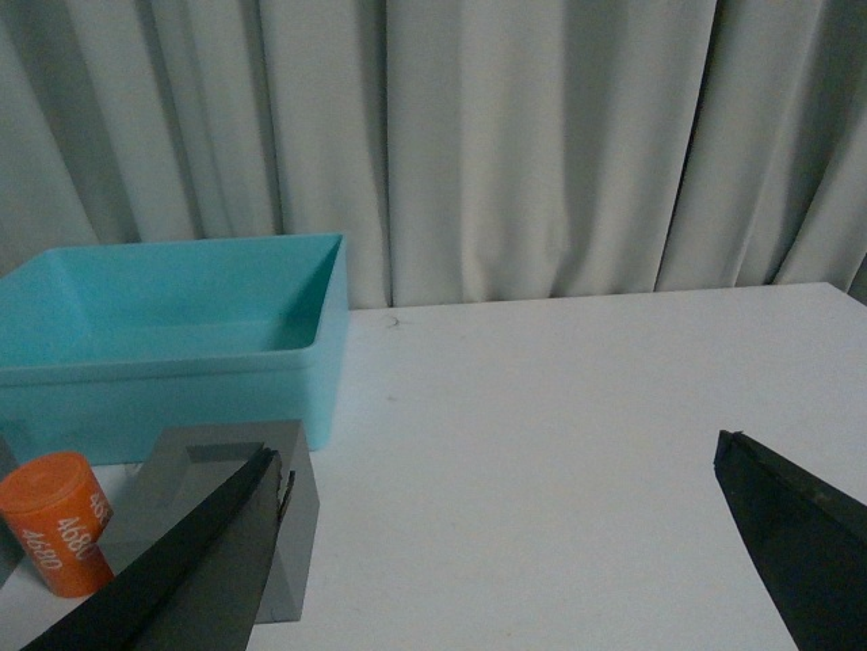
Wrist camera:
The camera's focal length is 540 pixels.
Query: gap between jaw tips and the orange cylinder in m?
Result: roughly 0.310 metres
